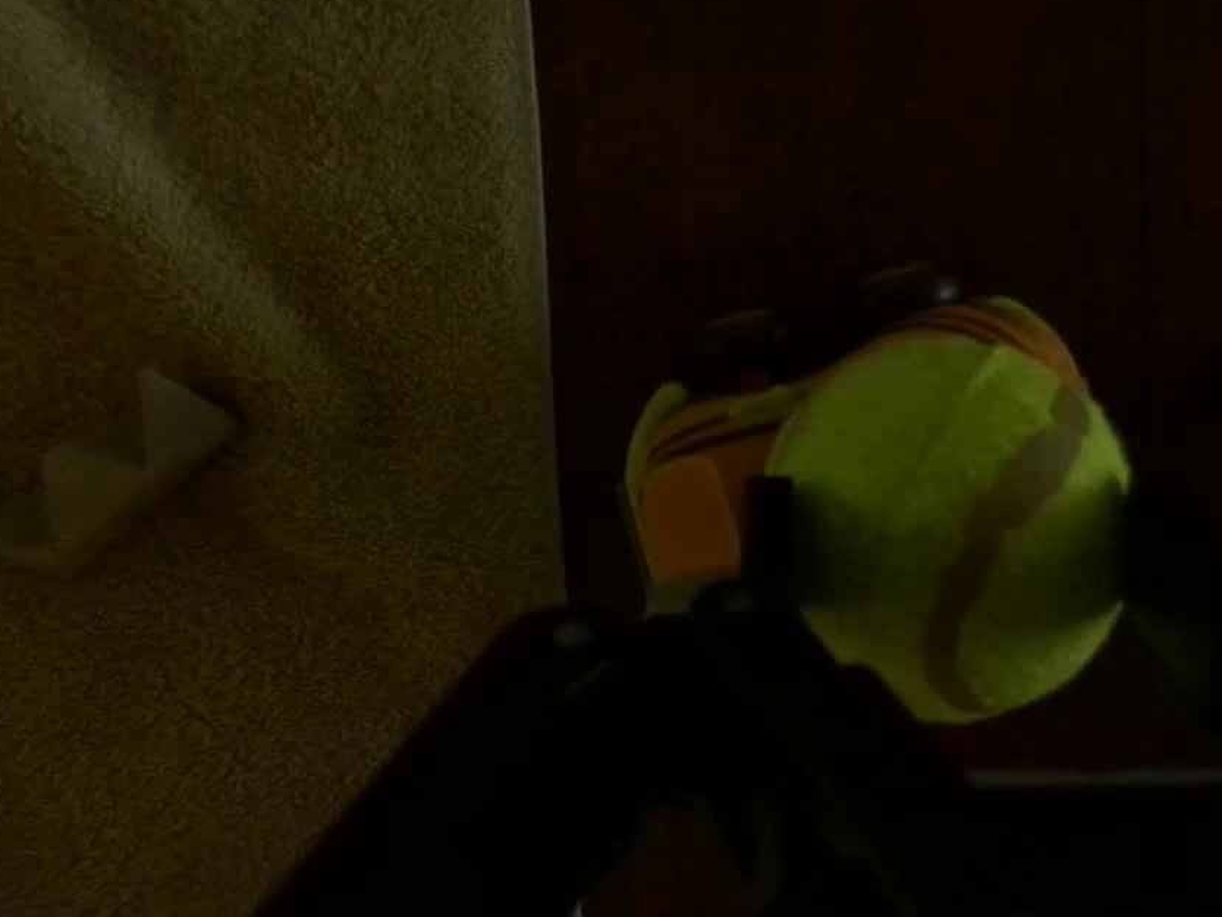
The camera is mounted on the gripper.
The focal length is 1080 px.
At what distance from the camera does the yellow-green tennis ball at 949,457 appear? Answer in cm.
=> About 16 centimeters
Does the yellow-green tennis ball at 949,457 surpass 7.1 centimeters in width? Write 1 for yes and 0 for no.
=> 0
